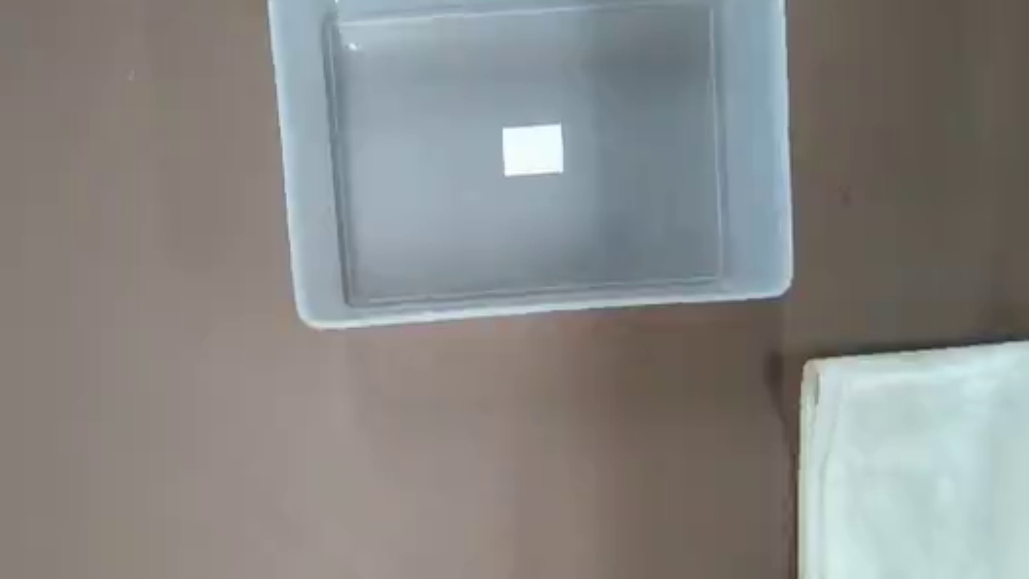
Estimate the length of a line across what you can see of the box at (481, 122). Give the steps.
Real size ≈ 32.6 cm
Edge pixels: (280, 136), (788, 101)
Size in pixels = √((788 - 280)² + (136 - 101)²) = 509 px
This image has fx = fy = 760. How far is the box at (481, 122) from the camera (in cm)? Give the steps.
Depth = focal length × real size / size in pixels = 760 × 32.6 / 509 = 48.7 cm
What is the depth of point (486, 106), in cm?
57.1
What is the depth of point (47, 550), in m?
0.61
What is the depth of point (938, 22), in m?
0.56
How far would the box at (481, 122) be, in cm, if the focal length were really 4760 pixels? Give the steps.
Depth = focal length × real size / size in pixels = 4760 × 32.6 / 509 = 304.9 cm
